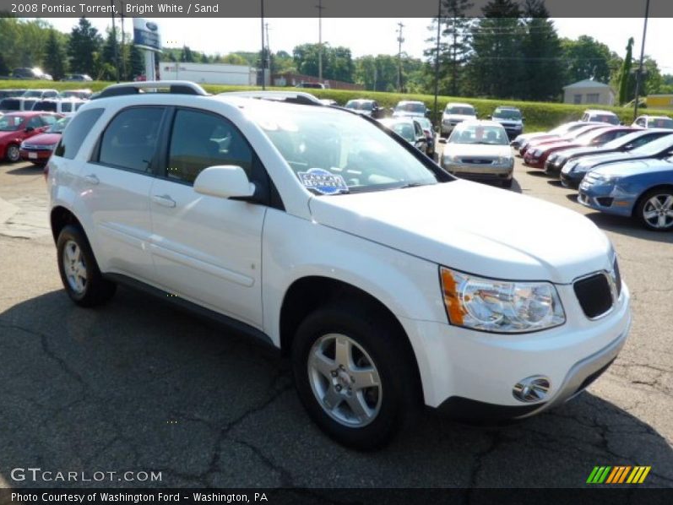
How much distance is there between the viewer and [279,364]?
3.94 meters

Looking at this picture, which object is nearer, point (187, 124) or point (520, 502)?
point (520, 502)

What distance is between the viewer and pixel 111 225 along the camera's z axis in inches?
167

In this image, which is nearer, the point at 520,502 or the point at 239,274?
the point at 520,502

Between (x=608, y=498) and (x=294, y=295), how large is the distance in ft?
6.07

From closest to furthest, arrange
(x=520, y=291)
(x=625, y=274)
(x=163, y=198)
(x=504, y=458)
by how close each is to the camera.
(x=520, y=291) < (x=504, y=458) < (x=163, y=198) < (x=625, y=274)

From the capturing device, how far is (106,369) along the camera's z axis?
3.78 m

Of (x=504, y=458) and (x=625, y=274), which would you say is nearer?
(x=504, y=458)

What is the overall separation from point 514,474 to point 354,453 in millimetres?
821

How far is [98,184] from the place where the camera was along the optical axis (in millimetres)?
4319

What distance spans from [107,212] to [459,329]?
3.03 metres

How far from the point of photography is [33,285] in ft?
18.2

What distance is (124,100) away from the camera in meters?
4.39

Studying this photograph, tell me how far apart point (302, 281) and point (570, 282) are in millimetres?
1346

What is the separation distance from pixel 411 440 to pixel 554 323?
1.05m

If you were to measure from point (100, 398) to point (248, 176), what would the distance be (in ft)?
5.47

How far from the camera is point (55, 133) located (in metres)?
16.0

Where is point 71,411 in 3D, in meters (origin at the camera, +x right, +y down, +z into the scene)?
(-1.58, 0.95, 3.25)

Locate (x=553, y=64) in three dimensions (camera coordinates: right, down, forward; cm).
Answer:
(2557, -2213, 6446)

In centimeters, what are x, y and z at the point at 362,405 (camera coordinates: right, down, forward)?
(14, 80, 286)

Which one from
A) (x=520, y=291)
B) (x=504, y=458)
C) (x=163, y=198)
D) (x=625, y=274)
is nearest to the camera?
(x=520, y=291)

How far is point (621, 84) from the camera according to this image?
5330 cm

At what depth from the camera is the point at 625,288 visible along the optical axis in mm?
3234
